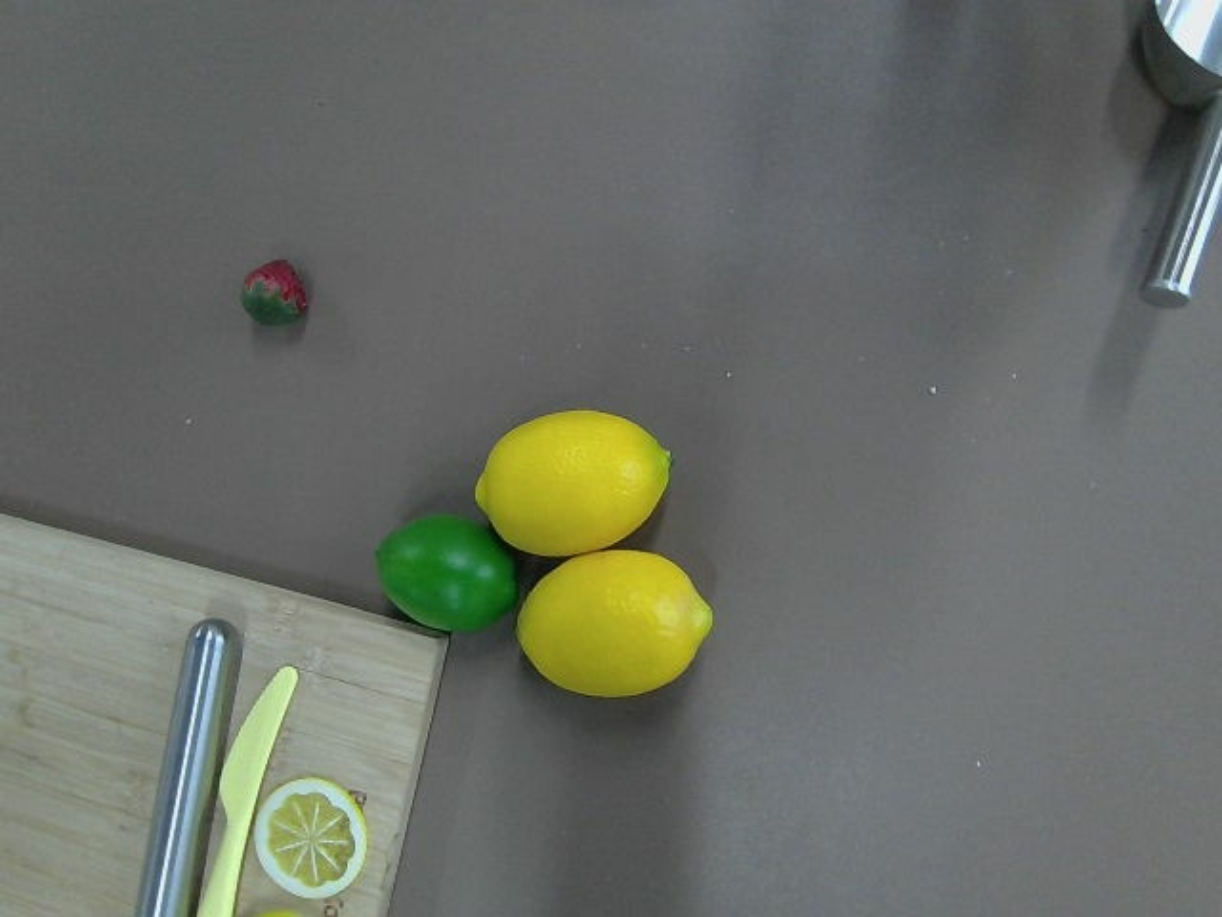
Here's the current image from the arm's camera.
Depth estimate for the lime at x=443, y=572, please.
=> 40.7 centimeters
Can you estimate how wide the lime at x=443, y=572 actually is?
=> 6.5 centimeters
